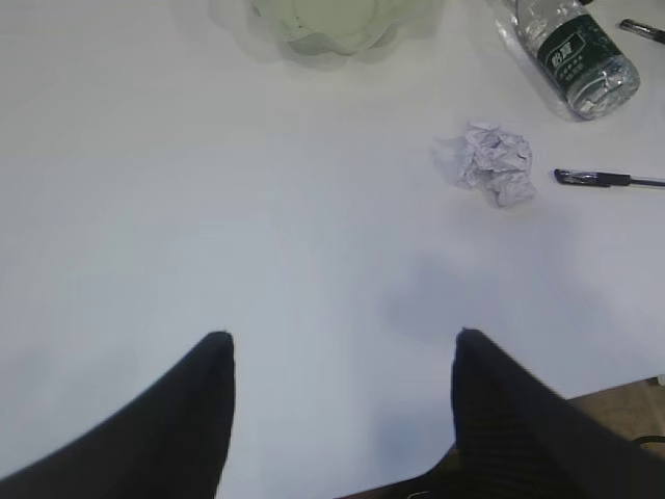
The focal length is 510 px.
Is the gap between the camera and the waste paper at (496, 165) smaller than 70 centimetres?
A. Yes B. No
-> A. Yes
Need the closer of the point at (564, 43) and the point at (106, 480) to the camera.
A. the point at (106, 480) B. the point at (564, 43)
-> A. the point at (106, 480)
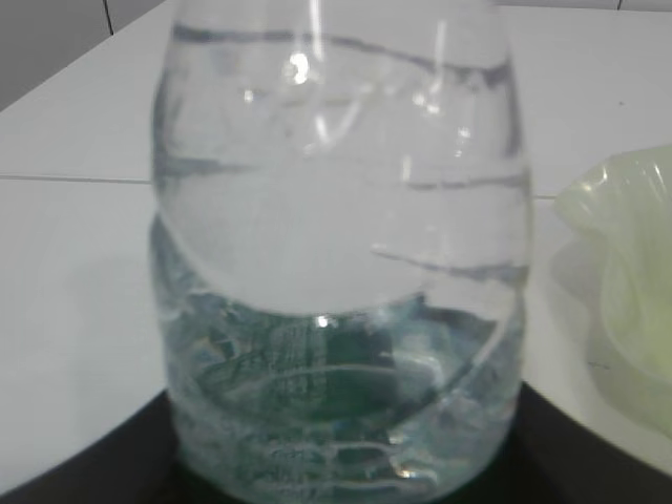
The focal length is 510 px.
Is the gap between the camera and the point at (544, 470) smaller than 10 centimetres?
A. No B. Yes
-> B. Yes
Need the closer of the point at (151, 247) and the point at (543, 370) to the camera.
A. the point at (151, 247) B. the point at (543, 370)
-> B. the point at (543, 370)
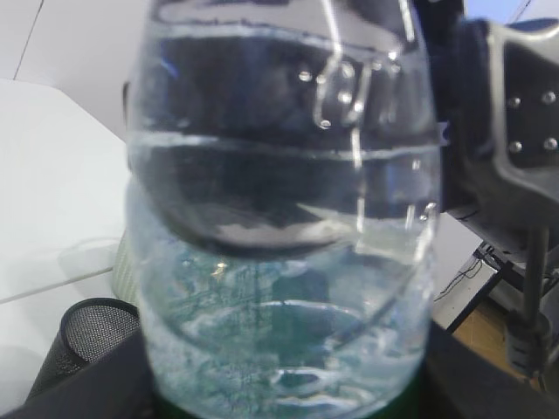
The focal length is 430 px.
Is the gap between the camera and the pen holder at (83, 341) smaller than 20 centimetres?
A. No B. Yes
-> A. No
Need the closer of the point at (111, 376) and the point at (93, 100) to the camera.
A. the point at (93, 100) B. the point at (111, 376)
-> B. the point at (111, 376)
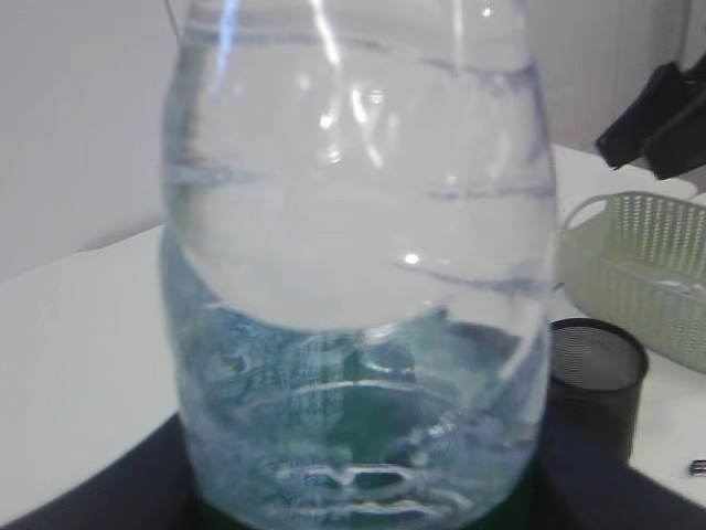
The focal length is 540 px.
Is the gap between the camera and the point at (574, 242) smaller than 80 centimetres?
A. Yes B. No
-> A. Yes
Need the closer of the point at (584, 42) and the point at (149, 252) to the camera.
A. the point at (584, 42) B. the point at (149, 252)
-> B. the point at (149, 252)
